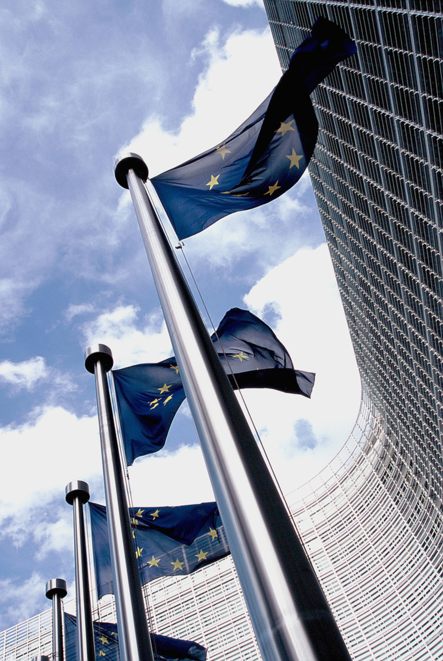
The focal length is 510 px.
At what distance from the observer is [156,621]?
55.0m

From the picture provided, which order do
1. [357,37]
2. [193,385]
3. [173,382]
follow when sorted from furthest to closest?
[357,37]
[173,382]
[193,385]

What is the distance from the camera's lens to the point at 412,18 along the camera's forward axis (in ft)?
64.0

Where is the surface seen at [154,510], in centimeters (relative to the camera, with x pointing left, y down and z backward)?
(168, 452, -1276)

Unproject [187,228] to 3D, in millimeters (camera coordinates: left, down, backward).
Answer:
(608, -1849, -9180)

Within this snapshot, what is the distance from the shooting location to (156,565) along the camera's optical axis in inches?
487

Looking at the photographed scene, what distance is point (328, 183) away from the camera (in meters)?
41.7

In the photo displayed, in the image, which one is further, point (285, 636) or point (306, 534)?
point (306, 534)

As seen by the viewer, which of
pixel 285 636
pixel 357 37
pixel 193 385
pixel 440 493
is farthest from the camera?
pixel 440 493

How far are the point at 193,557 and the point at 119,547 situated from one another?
5055 mm

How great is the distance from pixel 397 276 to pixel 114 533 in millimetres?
30361

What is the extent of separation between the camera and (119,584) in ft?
25.8

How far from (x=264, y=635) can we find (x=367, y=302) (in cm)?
4381

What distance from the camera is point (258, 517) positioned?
3260 millimetres

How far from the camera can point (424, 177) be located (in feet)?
80.1

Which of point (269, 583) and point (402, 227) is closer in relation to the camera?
point (269, 583)

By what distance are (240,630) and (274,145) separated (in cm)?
5174

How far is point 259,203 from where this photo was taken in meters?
8.85

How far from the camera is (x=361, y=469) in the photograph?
5778 cm

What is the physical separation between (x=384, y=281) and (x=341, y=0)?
1856cm

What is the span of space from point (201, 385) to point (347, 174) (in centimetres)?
3408

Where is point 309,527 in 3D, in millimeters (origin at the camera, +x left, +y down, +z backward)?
(-9680, 21694, -55875)

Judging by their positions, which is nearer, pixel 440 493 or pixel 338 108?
pixel 338 108
